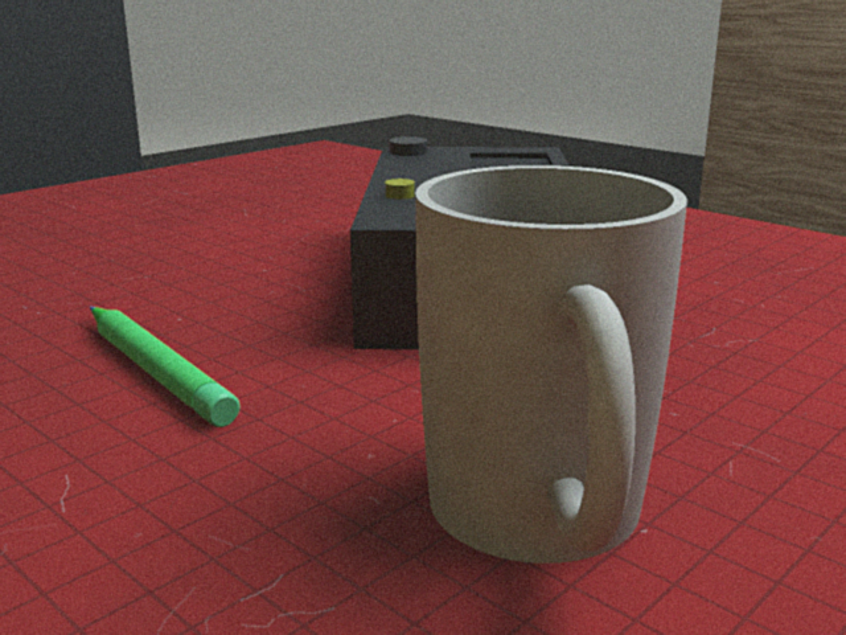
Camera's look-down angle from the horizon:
21 degrees
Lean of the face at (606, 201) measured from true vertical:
0 degrees
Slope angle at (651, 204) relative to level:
90 degrees
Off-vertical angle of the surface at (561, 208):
0 degrees
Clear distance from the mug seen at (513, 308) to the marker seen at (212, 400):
81 millimetres
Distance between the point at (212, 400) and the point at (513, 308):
143 millimetres
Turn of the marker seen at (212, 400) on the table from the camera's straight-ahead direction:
38 degrees
